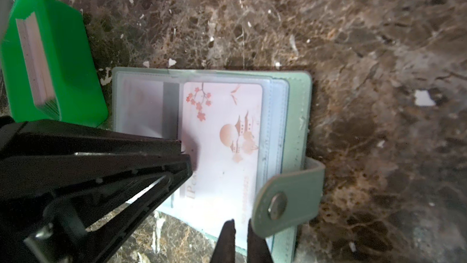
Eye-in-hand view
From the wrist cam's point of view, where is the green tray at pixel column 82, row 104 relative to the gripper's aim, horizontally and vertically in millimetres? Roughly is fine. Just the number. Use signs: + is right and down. [-132, -22]
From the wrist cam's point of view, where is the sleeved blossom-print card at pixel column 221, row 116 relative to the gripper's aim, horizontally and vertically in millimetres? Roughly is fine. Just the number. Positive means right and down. [-10, -33]
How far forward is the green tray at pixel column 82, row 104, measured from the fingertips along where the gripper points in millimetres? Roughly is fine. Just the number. 95
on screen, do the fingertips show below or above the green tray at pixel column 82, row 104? below
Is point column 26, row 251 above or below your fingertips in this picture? below
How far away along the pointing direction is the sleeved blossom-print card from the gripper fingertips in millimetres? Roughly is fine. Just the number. 47
